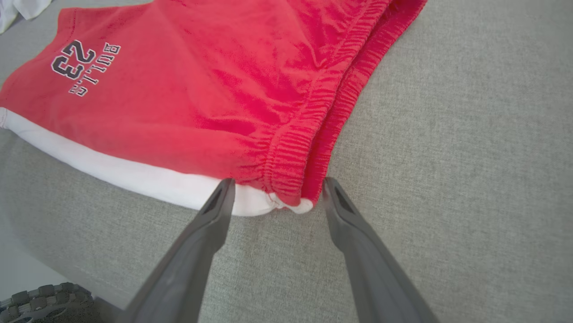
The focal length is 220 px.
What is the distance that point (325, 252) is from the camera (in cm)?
12.0

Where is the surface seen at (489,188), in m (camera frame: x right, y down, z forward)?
(0.115, 0.015, 0.119)

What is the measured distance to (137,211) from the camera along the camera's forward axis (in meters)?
0.148

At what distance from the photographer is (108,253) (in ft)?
0.485

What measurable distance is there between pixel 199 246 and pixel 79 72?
22.2 cm

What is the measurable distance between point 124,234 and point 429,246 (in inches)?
7.45

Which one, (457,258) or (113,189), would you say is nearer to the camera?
(457,258)

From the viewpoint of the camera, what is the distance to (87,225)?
15.5 cm

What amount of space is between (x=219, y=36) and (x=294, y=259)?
0.170 meters

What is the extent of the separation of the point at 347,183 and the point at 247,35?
0.432ft

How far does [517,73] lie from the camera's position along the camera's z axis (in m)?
0.143

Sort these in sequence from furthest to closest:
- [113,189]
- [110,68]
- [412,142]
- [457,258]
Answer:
[110,68], [113,189], [412,142], [457,258]

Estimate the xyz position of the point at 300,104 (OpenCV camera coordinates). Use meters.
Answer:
(0.009, -0.033, 0.129)

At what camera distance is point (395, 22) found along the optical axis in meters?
0.157

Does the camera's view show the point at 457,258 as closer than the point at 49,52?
Yes

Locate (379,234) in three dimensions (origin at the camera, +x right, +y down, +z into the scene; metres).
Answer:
(0.051, 0.040, 0.119)

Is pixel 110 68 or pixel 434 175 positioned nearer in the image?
pixel 434 175

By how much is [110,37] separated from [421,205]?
0.287 meters

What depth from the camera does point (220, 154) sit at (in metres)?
0.118

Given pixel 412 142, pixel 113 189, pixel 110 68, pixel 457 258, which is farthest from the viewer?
pixel 110 68

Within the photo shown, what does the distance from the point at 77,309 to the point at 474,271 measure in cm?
51.7

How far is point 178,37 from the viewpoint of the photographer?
6.87 inches

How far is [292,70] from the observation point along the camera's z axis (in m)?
0.140
